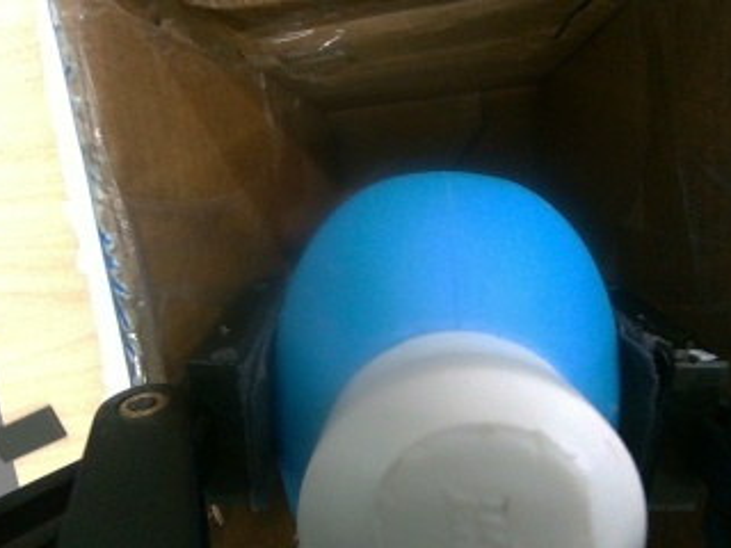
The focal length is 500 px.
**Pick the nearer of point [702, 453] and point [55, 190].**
Looks like point [702, 453].

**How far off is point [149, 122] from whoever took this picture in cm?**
I'd estimate 8.3 cm.

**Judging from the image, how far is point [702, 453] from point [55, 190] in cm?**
~29.9 cm

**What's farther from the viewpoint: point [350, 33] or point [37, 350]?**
Looks like point [37, 350].

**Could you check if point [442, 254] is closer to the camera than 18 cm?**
yes

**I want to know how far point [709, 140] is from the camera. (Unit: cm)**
The depth is 8.8 cm.

